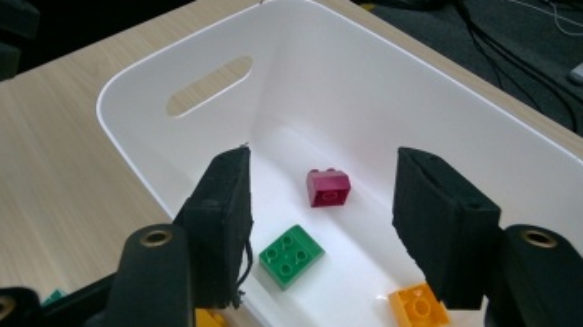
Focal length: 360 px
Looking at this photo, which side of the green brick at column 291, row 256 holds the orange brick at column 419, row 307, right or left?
right
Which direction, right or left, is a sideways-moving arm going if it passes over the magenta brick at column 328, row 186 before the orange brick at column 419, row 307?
right
